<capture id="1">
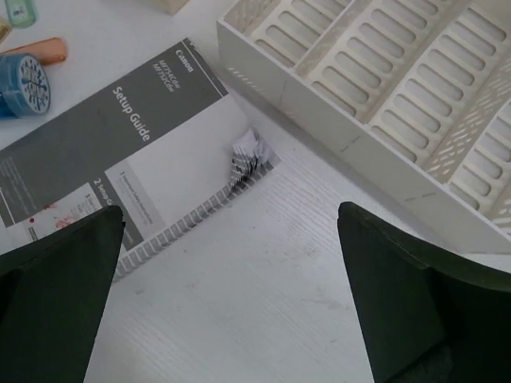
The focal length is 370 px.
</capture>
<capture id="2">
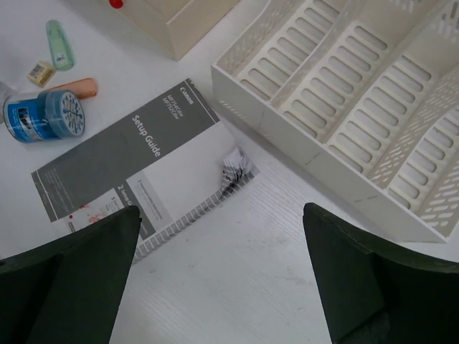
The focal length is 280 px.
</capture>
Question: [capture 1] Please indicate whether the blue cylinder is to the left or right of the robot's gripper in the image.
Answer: Left

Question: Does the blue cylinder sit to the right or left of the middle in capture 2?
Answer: Left

